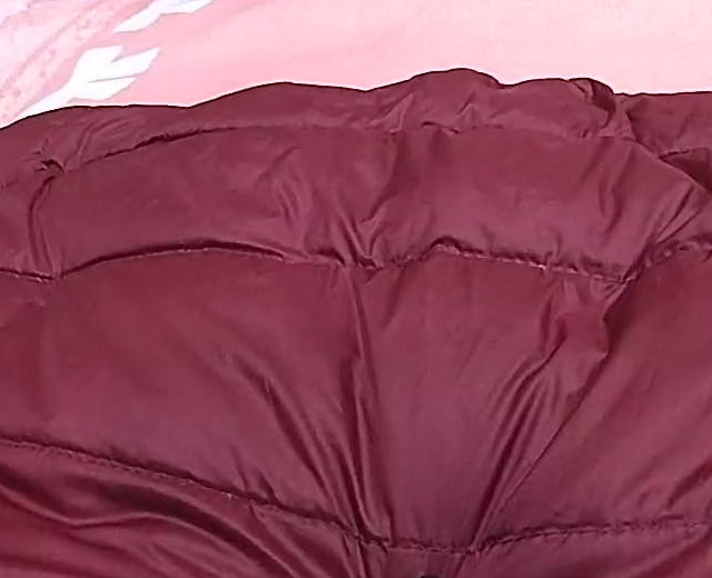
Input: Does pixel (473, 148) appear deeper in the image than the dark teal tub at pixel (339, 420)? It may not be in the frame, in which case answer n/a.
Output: n/a
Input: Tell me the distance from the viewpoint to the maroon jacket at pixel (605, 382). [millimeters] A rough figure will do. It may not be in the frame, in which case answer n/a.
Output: 122 millimeters
